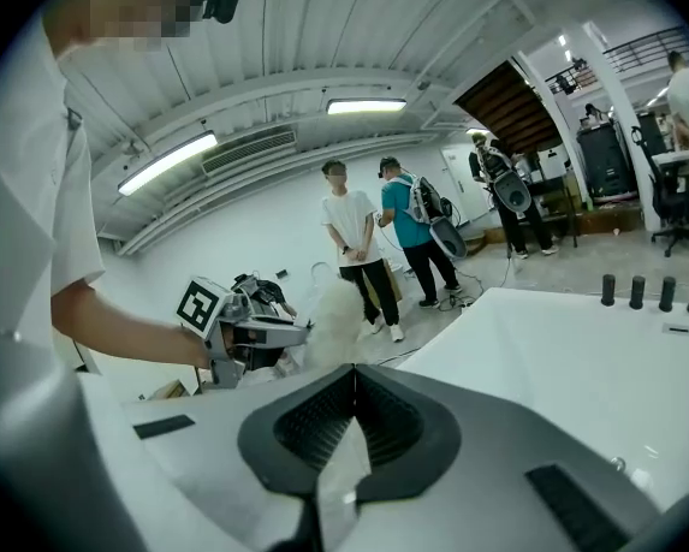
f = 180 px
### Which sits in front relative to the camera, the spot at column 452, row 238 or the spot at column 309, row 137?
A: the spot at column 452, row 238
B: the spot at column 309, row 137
A: the spot at column 452, row 238

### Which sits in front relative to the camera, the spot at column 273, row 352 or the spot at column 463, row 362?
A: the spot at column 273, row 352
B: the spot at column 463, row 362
A: the spot at column 273, row 352

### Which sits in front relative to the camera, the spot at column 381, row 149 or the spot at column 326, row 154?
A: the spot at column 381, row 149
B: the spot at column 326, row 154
B: the spot at column 326, row 154

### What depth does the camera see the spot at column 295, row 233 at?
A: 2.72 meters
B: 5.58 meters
A: 2.72 meters

